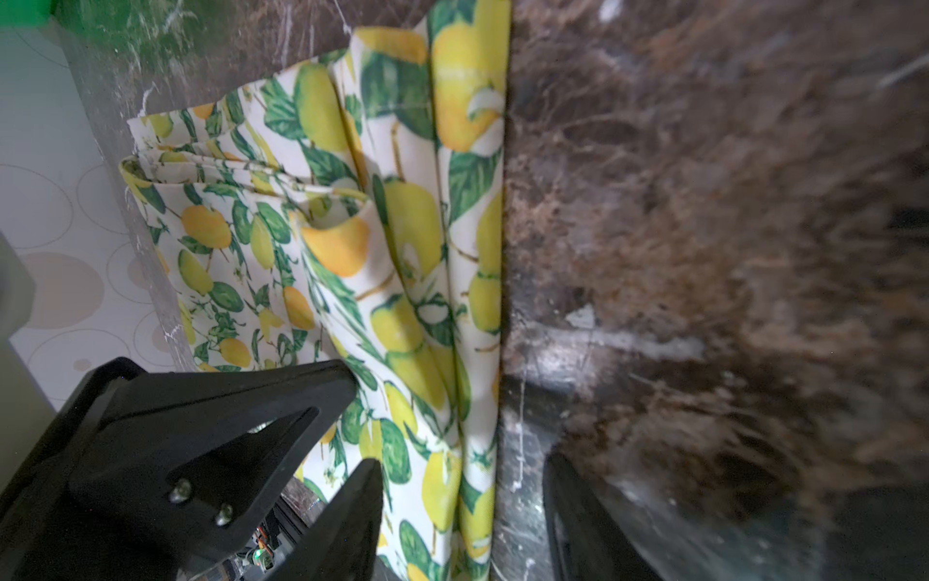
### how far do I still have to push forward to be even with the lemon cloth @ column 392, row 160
2.0 cm.

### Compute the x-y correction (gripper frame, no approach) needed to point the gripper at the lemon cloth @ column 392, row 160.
Left by 1.8 cm, then up by 7.9 cm.

